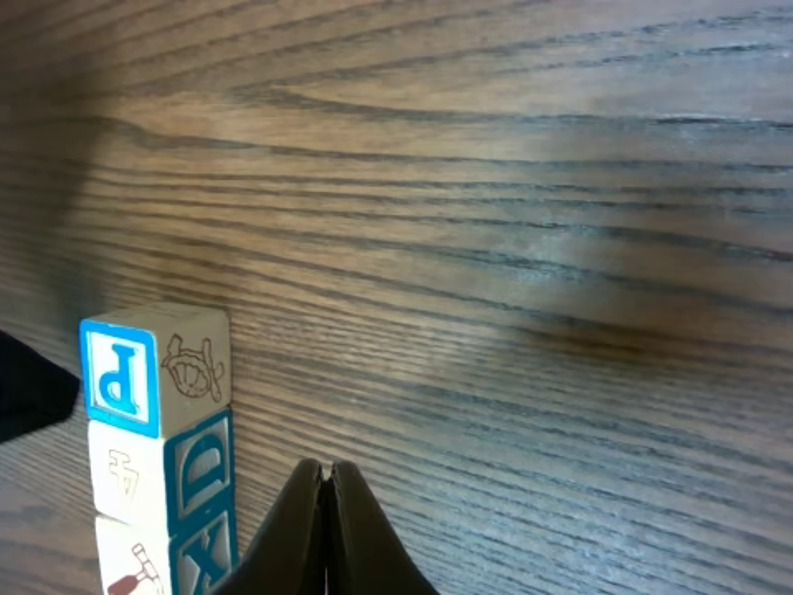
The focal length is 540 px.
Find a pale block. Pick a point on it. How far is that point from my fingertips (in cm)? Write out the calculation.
Where the fingertips would meet: at (322, 492), depth ≈ 9.5 cm
Pale block: at (154, 347), depth ≈ 13.7 cm
Forward = object depth − fingertip depth = 13.7 − 9.5 = 4.2 cm
Right of the fingertips ≈ -4.3 cm
Down from the fingertips ≈ -2.1 cm
Straight-line distance = √(forward² + right² + down²) = √(4.2² + (-4.3)² + (-2.1)²) = 6.4 cm
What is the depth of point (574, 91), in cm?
10.8
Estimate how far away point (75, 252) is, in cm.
19.2
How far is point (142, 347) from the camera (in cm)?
13.8
